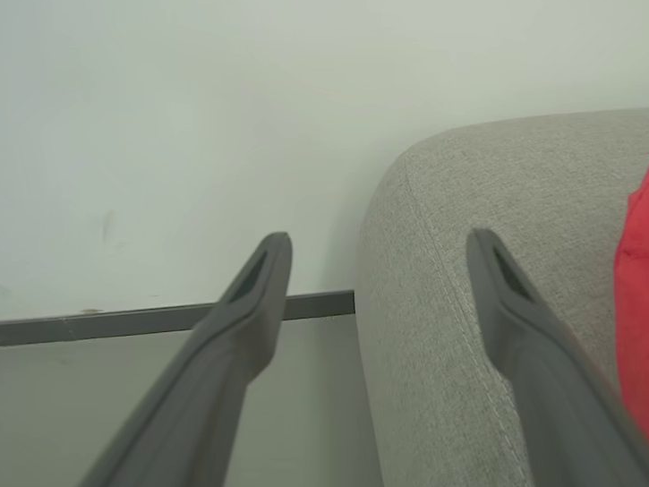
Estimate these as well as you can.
Query: Find the distance between the point at (9,484) and the camera. Use a full sentence.
Result: The point at (9,484) is at a depth of 0.487 meters.
Query: How distant is the point at (456,304) from the point at (303,38)? Use a full sentence.
Result: The distance of the point at (303,38) from the point at (456,304) is about 0.288 meters.
Query: Work out how far the point at (12,442) is from the camera's viewpoint. Use a full sentence.
Result: Along the camera's viewing axis, the point at (12,442) is 0.523 meters out.
Query: Can you tell how far the point at (303,38) is from the camera? Use a full sentence.
Result: From the viewpoint of this photo, the point at (303,38) is 0.393 meters away.
Query: Depth to the point at (456,304), please. Use a full sentence.
Result: The point at (456,304) is at a depth of 0.229 meters.
Query: Which is closer to the camera if you compare the point at (4,458) and the point at (400,431)? Use a full sentence.
Result: Of the point at (4,458) and the point at (400,431), the camera is closer to the point at (400,431).
Query: Depth of the point at (303,361) from the viewer? Use a full sentence.
Result: The point at (303,361) lies at roughly 0.592 meters from the camera.
